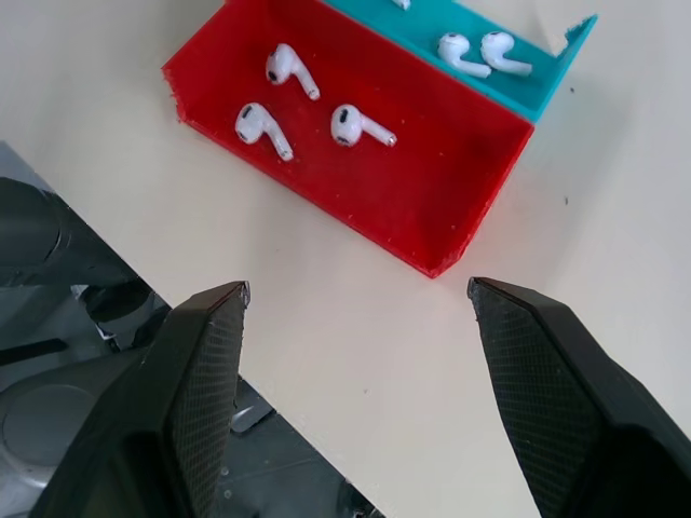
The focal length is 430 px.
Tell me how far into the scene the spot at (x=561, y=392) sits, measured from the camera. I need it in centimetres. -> Its depth is about 6.5 cm.
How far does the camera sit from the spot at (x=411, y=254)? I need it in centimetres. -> Around 21.1 cm.
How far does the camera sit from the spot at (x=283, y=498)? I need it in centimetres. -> Somewhere near 79.3 cm.
